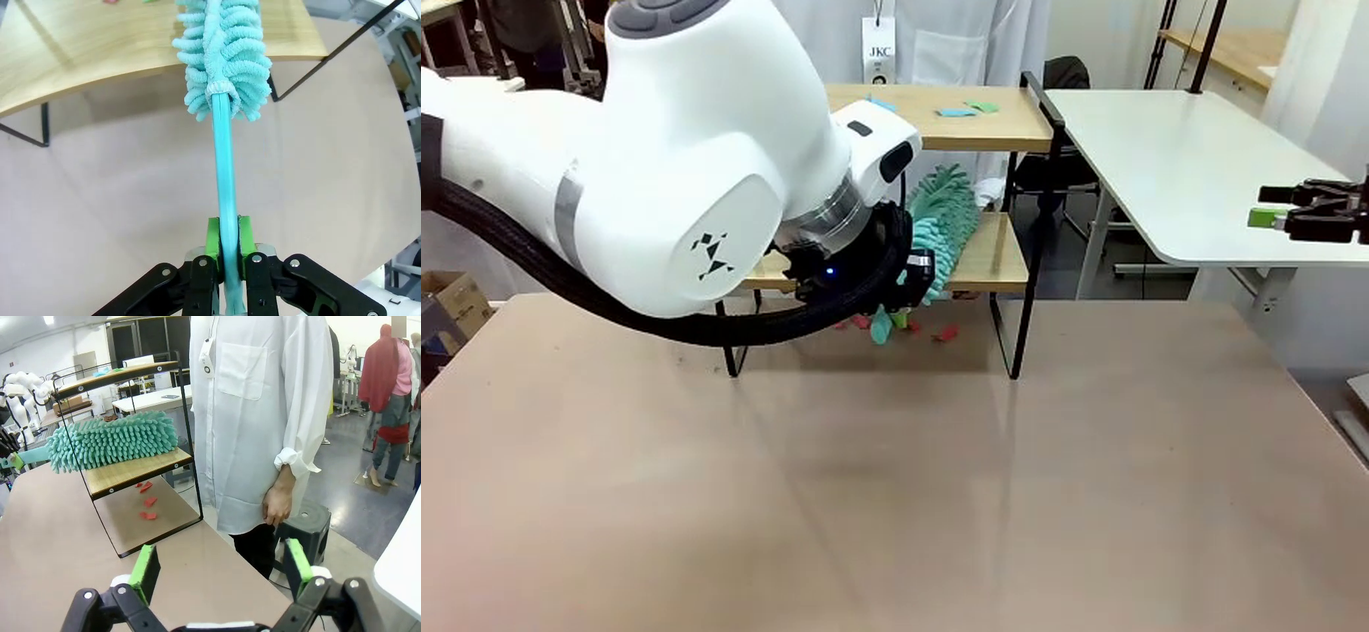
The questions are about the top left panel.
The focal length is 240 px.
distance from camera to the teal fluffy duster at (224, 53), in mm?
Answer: Looks like 121 mm.
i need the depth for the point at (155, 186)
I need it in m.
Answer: It's about 0.349 m away.
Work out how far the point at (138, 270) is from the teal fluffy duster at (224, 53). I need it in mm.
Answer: Around 327 mm.
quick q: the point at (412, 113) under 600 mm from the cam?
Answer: No.
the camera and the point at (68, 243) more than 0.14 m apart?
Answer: Yes.
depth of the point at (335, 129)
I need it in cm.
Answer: That's 42.5 cm.
